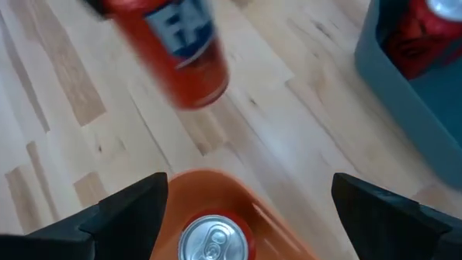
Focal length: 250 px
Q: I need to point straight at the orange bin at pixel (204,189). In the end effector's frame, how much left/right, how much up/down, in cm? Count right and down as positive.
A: [-3.4, 7.9]
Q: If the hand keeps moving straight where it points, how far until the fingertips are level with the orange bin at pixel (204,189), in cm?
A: 12.7
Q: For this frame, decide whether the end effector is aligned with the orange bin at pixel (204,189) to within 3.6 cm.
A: No
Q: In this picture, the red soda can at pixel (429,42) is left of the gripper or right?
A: right
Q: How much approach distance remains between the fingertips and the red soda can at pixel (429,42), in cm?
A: 17.7
